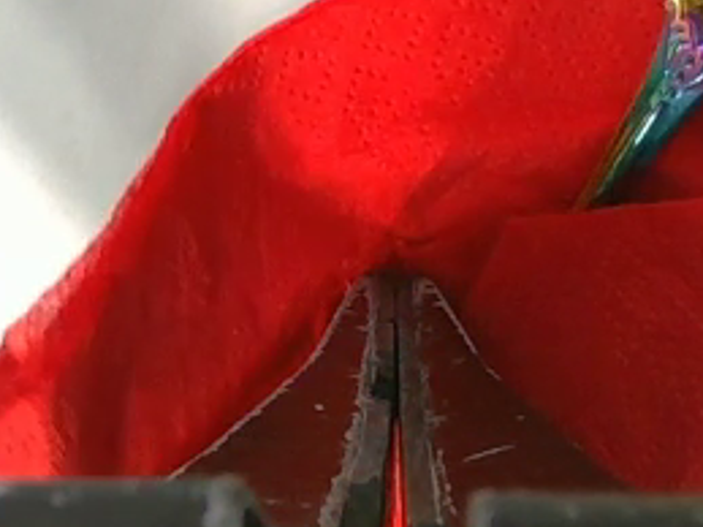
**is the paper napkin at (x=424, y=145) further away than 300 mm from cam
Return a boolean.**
False

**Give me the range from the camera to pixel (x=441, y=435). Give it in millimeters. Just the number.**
91

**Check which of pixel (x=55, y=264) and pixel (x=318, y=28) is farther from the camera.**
pixel (x=55, y=264)

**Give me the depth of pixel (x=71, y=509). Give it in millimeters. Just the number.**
36

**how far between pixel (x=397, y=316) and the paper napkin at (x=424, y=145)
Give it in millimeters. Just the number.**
22

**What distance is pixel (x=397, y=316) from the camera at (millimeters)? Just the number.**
128

